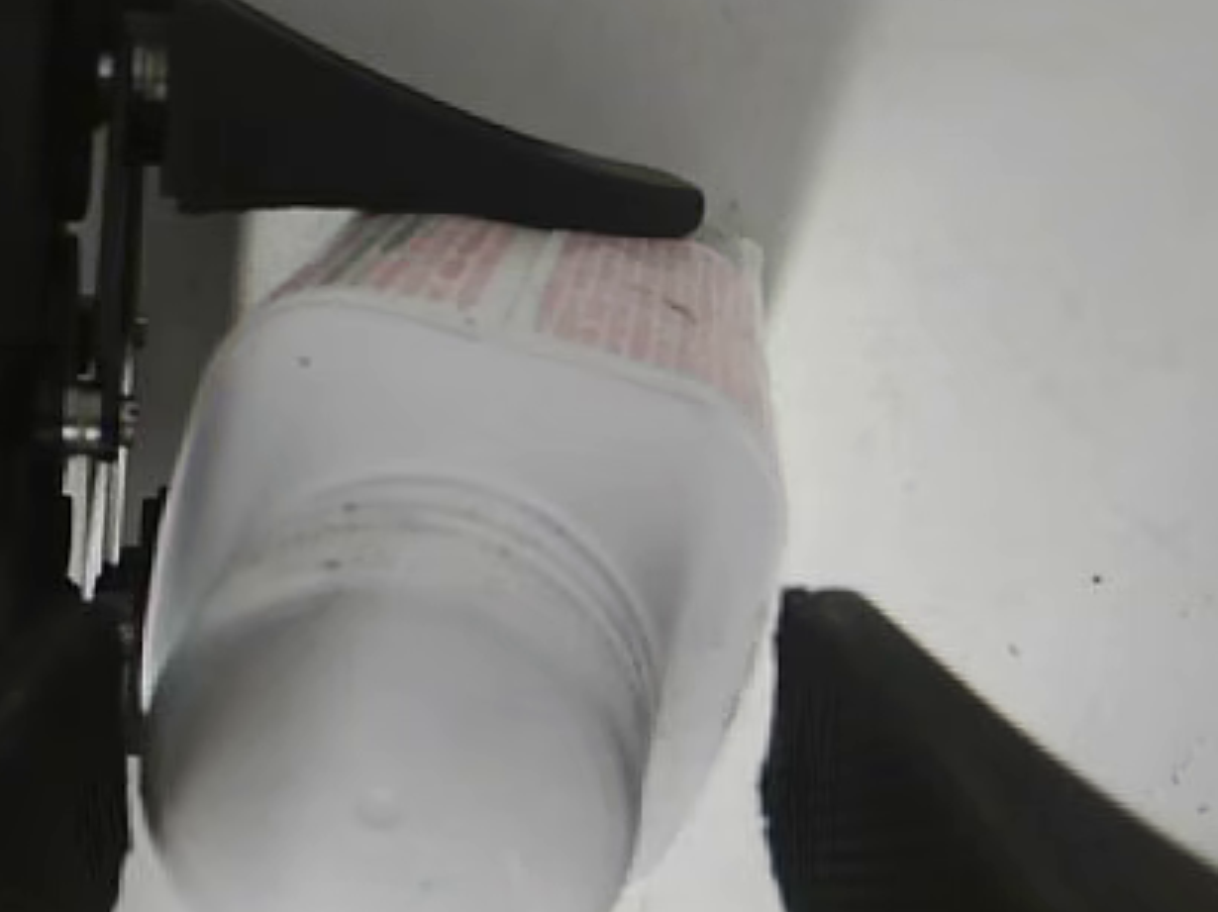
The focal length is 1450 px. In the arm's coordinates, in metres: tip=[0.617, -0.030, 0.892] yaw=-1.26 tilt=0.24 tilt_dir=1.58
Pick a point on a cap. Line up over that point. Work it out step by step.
Cap: pixel (390, 827)
Going straight down, the gripper lands at: (450, 703)
Gap right in the picture ≈ -0.002 m
Gap up in the picture ≈ -0.003 m
Picture right, in the arm's axes = (cos(yaw), sin(yaw)) = (cos(-1.26), sin(-1.26)) = (0.306, -0.952)
Picture up, in the arm's axes = (-sin(yaw), cos(yaw)) = (0.952, 0.306)
Move = gap right × picture right + gap up × picture up = -0.002 × (0.306, -0.952) + (-0.003) × (0.952, 0.306) = (-0.003, 0.001) m
Target = tip + move = (0.617, -0.030) + (-0.003, 0.001) = (0.614, -0.029) m
Length of the move = √((-0.003)² + 0.001²) = 0.003 m
Lined up before moving (within 0.02 m)? 0.003 < 0.02, so yes
